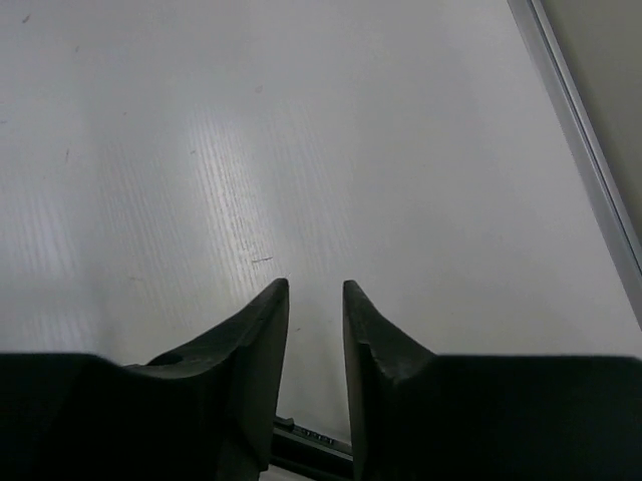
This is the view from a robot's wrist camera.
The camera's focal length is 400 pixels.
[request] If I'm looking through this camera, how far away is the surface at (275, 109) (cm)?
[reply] 34.2 centimeters
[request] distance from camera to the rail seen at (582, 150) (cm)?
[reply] 38.6 centimeters
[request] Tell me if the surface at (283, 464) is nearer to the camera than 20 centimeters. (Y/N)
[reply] N
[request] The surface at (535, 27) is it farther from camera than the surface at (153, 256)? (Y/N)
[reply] Y
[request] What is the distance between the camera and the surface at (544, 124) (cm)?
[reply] 38.1 centimeters
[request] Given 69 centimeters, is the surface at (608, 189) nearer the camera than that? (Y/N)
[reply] Y
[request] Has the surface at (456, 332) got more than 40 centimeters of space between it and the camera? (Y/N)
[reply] N
